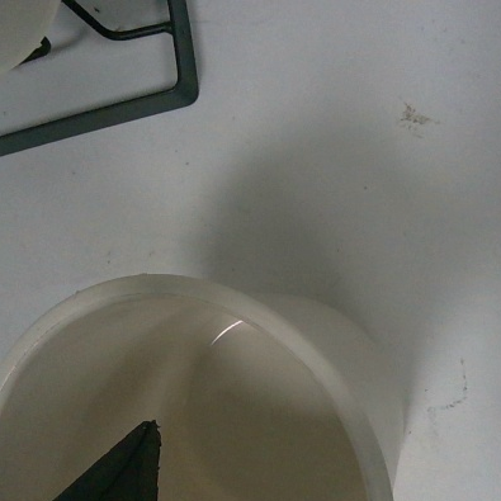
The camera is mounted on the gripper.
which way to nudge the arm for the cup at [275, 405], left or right My answer: left.
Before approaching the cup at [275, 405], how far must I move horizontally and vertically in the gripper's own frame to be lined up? Move 0.7 inches left and 2.2 inches down.
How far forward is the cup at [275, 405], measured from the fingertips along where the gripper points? 2.8 inches in the pointing direction.
